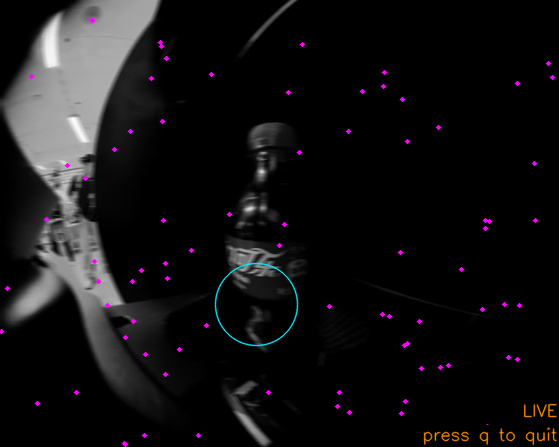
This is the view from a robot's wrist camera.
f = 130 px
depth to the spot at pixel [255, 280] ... 0.071 m.
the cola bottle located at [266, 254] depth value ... 0.069 m.
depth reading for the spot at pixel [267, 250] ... 0.069 m.
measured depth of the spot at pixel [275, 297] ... 0.071 m.
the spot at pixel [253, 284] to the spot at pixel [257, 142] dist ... 0.084 m.
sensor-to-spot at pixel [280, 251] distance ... 0.069 m.
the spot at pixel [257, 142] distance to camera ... 0.073 m.
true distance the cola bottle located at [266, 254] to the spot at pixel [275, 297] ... 0.027 m.
